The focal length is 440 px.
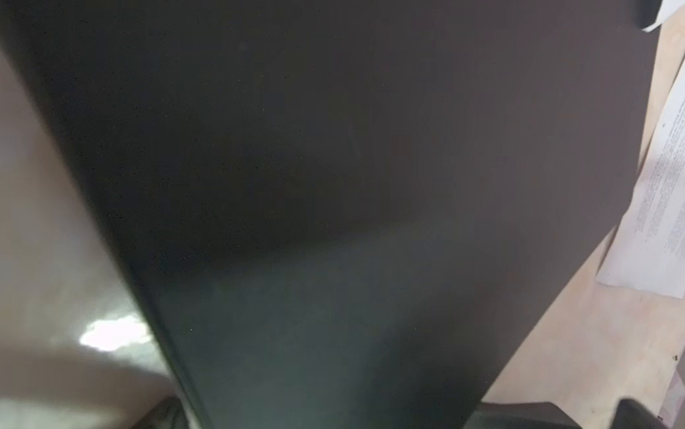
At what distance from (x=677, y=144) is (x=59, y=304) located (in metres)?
0.331

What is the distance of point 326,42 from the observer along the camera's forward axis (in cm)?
8.3

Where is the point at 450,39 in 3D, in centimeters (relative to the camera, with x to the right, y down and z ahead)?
(2.7, -4.1, 10.4)

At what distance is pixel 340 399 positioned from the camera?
0.127 meters

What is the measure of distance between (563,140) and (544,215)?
0.029 meters

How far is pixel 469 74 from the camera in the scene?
112mm

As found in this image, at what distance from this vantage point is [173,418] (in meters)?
0.098

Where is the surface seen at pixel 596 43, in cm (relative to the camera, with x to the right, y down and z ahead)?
(9.7, -6.0, 15.2)

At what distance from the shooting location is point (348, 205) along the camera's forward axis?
4.05 inches

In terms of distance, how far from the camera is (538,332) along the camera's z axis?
0.708ft

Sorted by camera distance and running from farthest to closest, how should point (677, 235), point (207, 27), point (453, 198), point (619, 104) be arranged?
point (677, 235) → point (619, 104) → point (453, 198) → point (207, 27)

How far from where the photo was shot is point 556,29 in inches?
5.16

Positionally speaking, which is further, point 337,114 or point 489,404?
point 489,404

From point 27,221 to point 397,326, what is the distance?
90 mm

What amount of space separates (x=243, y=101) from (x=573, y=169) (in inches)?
5.80

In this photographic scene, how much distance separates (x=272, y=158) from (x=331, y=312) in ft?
0.141

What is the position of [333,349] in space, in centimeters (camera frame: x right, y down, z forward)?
(-0.1, 3.2, 11.8)

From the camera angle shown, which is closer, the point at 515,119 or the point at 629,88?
the point at 515,119

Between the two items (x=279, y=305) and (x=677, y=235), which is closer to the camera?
(x=279, y=305)

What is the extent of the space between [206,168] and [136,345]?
0.036 meters

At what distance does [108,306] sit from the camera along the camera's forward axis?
0.284 feet

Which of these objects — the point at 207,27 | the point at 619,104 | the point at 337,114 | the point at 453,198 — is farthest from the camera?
the point at 619,104

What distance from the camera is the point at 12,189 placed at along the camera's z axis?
0.071 meters
